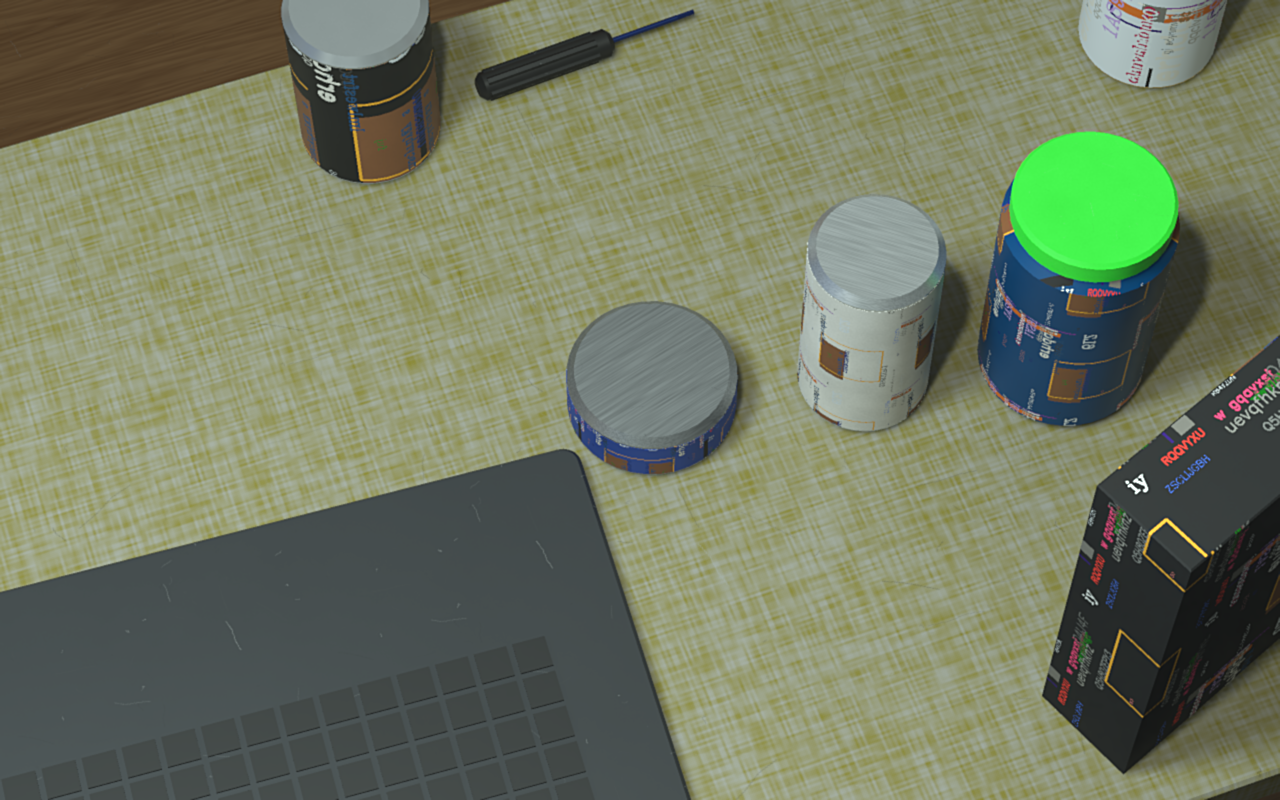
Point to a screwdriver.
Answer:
(554, 61)

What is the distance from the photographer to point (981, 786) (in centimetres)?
144.9

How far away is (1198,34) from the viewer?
1.614 metres

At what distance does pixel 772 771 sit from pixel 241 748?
0.820 ft

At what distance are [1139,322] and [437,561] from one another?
35.7 centimetres

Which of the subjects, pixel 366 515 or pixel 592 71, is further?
pixel 592 71

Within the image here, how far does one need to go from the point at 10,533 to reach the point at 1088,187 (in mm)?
551

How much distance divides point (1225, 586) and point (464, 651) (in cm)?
36.7

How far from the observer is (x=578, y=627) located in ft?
4.849

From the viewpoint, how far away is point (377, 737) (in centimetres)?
144.8

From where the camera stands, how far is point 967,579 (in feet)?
4.934

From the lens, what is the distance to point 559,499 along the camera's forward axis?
1.513m

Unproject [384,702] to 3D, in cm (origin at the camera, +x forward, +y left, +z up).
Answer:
(145.7, 12.1, -14.3)

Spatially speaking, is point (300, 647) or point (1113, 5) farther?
point (1113, 5)

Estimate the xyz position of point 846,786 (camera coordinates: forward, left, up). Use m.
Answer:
(1.449, -0.097, -0.182)

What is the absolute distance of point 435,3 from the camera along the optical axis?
2666mm

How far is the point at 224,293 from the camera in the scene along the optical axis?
5.210 ft

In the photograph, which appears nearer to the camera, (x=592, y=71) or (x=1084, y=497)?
(x=1084, y=497)
